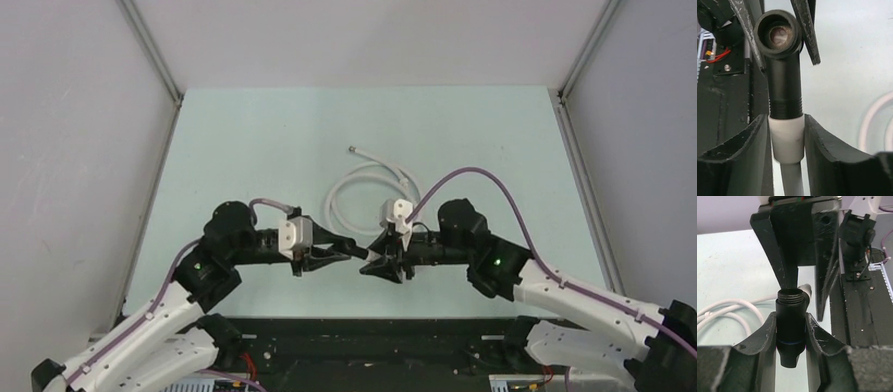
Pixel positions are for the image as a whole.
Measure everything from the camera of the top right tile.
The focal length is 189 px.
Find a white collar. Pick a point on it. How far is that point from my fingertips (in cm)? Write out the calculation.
Where the fingertips would meet: pixel (785, 118), depth ~ 14.9 cm
White collar: pixel (787, 139), depth ~ 11.5 cm
Forward = object depth - fingertip depth = 11.5 - 14.9 = -3.4 cm
Right of the fingertips ~ 0.1 cm
Down from the fingertips ~ 0.9 cm
Straight-line distance = sqrt(forward**2 + right**2 + down**2) = sqrt((-3.4)**2 + 0.1**2 + 0.9**2) = 3.5 cm
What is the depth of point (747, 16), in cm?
10.7
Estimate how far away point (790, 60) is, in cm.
10.5
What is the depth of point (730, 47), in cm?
43.1
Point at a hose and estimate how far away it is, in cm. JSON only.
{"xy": [791, 194], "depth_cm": 13.0}
